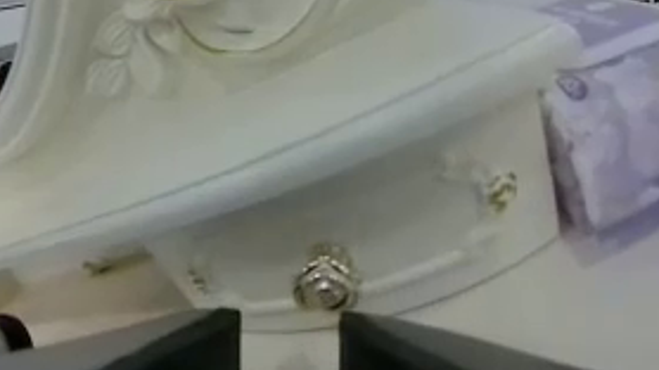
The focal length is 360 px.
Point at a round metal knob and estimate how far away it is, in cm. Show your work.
Position in the image: (325, 283)
Edges: (297, 277), (359, 277)
Span in the image = 359 - 297 = 62 px
Real span ≈ 2.3 cm
Distance from the camera = focal length × real span / span in the image = 360 × 2.3 / 62 = 13.4 cm
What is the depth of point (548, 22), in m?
0.09
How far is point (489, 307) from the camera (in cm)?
12.2
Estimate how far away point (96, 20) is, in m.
0.23
